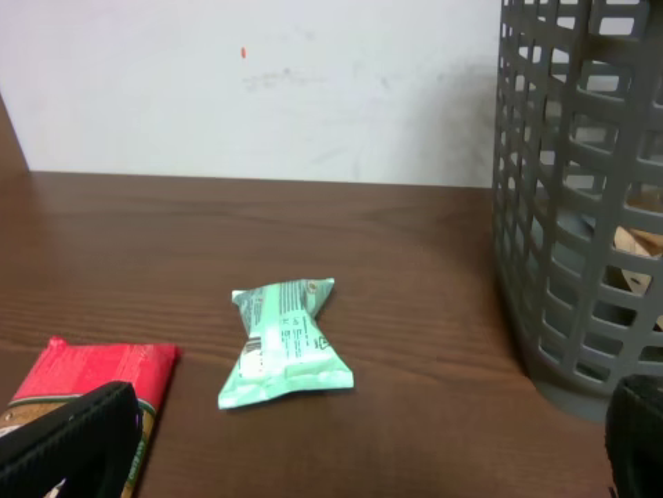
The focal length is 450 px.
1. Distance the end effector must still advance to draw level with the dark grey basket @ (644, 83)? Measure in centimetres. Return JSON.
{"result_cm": 11.3}
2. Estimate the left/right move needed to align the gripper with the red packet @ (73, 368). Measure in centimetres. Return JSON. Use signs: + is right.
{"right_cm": -18.5}
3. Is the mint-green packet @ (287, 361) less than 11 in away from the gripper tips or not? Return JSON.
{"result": true}
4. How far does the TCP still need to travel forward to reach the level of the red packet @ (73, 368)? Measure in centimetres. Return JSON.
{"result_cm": 16.1}
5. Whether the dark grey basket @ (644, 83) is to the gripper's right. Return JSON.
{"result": true}
